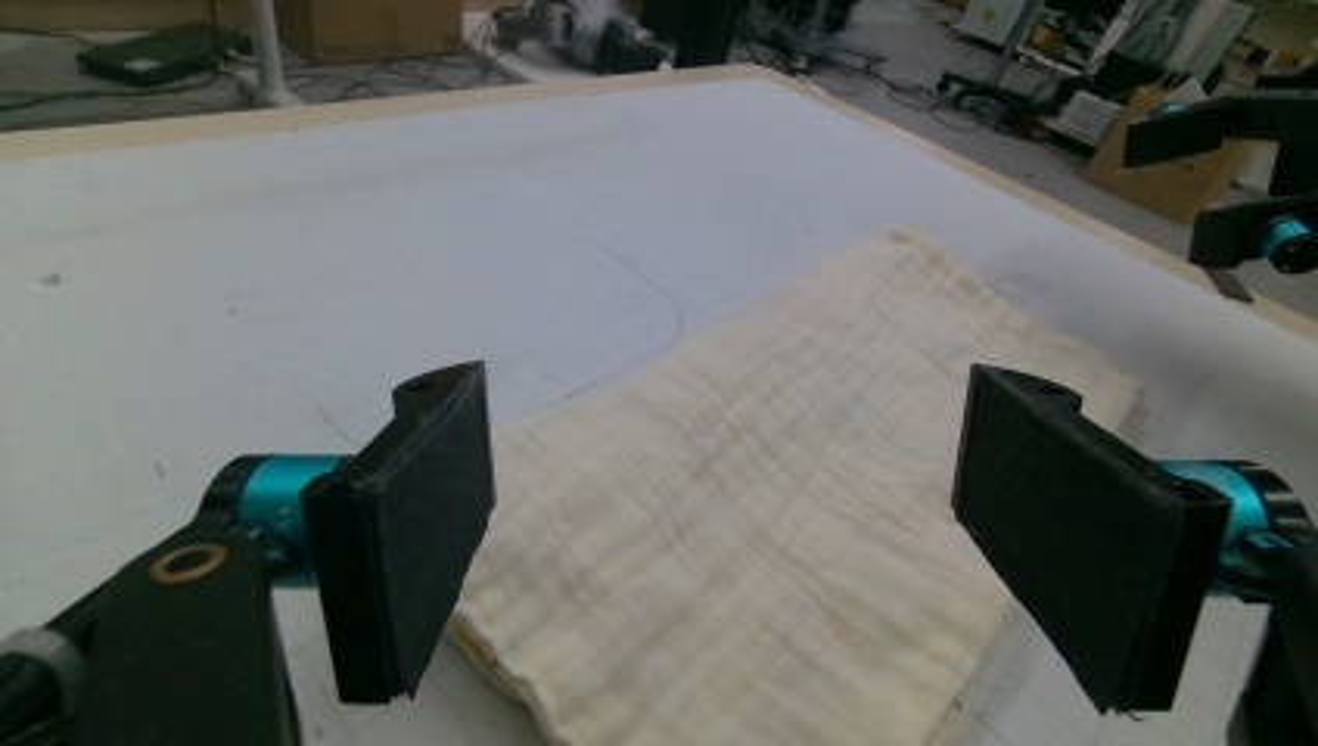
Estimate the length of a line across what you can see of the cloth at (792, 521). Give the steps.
Actual size ≈ 13.7 cm
Opposite edges: (586, 399), (989, 639)
Apparent size = √((989 − 586)² + (639 − 399)²) = 469 px
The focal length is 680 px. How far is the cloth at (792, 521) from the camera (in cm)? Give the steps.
Distance from the camera = focal length × actual size ÷ apparent size = 680 × 13.7 ÷ 469 = 19.9 cm
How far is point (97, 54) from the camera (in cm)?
169.6
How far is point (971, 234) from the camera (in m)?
0.412
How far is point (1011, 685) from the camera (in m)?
0.180
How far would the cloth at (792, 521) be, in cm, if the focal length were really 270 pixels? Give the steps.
Distance from the camera = focal length × actual size ÷ apparent size = 270 × 13.7 ÷ 469 = 7.9 cm
